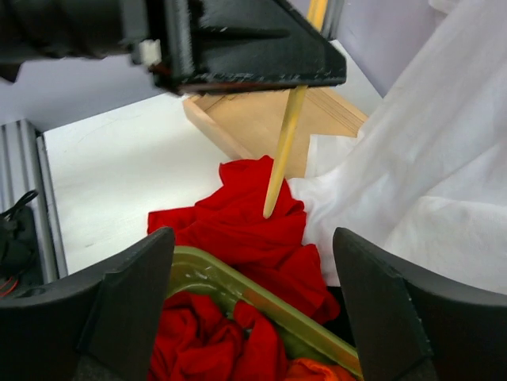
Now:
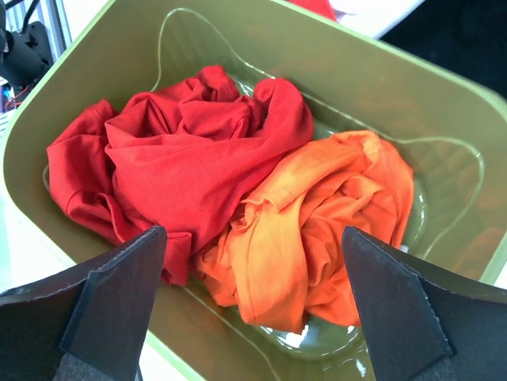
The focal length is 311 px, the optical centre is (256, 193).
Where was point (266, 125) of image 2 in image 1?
[248, 358]
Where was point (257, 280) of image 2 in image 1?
out of view
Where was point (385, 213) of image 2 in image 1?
out of view
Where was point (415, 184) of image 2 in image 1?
out of view
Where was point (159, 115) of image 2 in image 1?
[158, 355]
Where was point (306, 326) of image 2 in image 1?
out of view
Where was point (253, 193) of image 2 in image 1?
out of view
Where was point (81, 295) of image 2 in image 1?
on the gripper
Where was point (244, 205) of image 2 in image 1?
out of view
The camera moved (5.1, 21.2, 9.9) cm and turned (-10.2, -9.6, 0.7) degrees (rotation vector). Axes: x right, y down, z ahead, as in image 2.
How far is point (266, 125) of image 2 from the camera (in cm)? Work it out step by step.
Match in image 1: (248, 358)
Lens distortion: small
Without the rotation = (248, 358) rotated by (10.2, 9.6, -0.7) degrees = (301, 293)
Shift in y = 293 − 125 = 168 px
Pixels from centre = 293 − 193 = 100 px
Depth = (focal length × move down − pixels from centre × move ahead) ÷ shift = (311 × 21.2 − 100 × 9.9) ÷ 168 = (6593.2 − 990) ÷ 168 = 5603.2 ÷ 168 = 33.4 cm
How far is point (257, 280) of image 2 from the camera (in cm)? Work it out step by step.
Match in image 1: out of view, so can't triangulate
Estimated depth ≈ 25.0 cm
